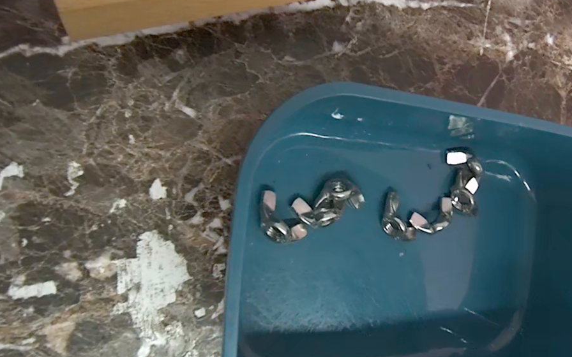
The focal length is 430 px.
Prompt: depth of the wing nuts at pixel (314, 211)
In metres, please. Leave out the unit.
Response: 0.247

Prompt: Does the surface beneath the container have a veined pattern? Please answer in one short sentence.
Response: Yes, the surface has a veined pattern.

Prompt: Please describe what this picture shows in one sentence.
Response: The picture shows a blue plastic container holding small shiny metal pieces, resting on a brown marble-patterned surface with white patches.

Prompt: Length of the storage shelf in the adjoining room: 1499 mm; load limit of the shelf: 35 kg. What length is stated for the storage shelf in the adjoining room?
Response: 1499 mm

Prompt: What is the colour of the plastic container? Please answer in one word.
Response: Blue

